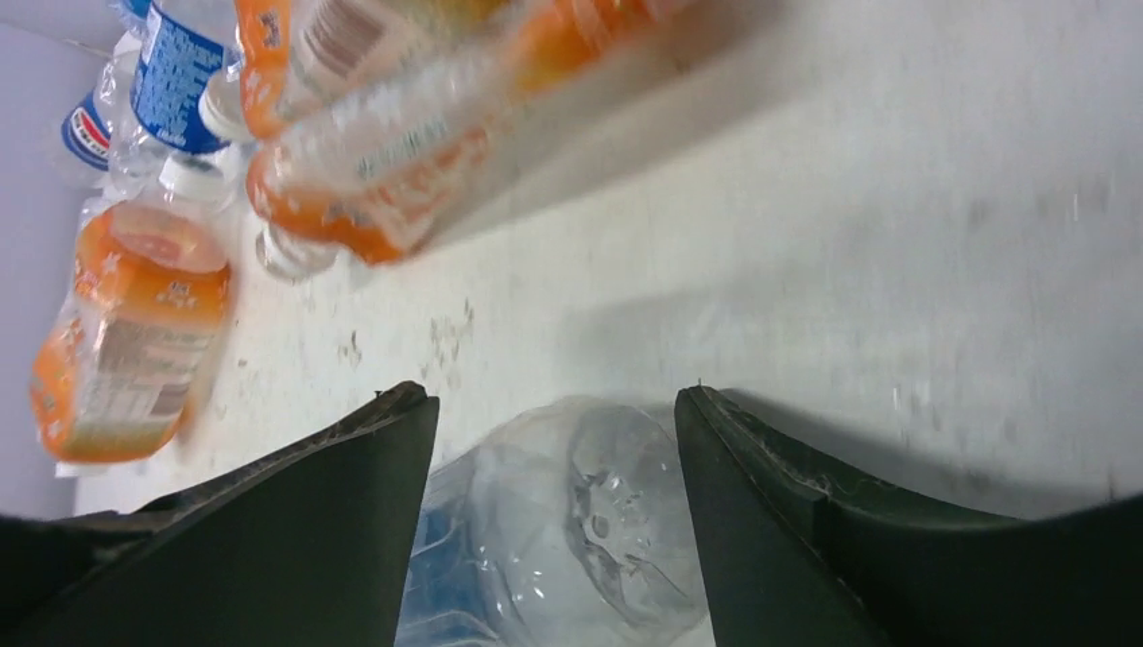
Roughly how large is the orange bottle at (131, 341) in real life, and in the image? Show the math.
Actual span ≈ 19.6 cm
Endpoints: (89, 463), (195, 161)
Span in pixels = √((195 - 89)² + (463 - 161)²) = 320 px
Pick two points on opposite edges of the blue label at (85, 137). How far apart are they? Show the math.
Actual span ≈ 5.0 cm
Endpoints: (75, 108), (97, 169)
Span in pixels = √((97 - 75)² + (169 - 108)²) = 65 px
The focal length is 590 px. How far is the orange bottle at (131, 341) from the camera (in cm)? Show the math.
Distance = focal length × actual span / span in pixels = 590 × 19.6 / 320 = 36.1 cm
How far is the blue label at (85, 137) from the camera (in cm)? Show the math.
Distance = focal length × actual span / span in pixels = 590 × 5.0 / 65 = 45.4 cm
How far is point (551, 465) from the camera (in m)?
0.175
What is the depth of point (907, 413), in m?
0.122
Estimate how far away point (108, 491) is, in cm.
51.0
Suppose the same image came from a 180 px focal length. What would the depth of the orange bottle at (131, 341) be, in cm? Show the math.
Distance = focal length × actual span / span in pixels = 180 × 19.6 / 320 = 11.0 cm
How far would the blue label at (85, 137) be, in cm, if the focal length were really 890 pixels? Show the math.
Distance = focal length × actual span / span in pixels = 890 × 5.0 / 65 = 68.5 cm
